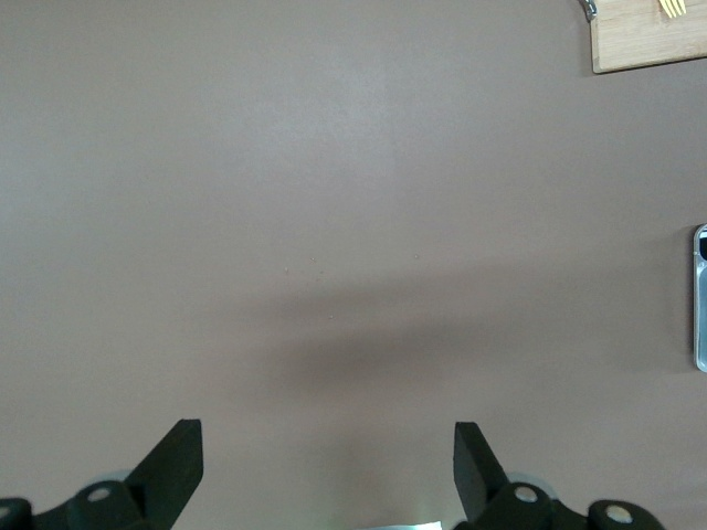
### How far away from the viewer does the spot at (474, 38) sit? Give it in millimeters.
roughly 508 mm

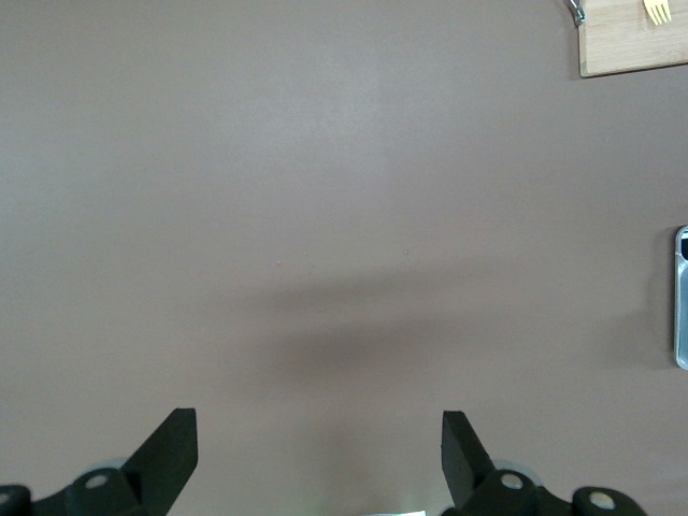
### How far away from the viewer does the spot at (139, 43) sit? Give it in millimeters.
roughly 515 mm

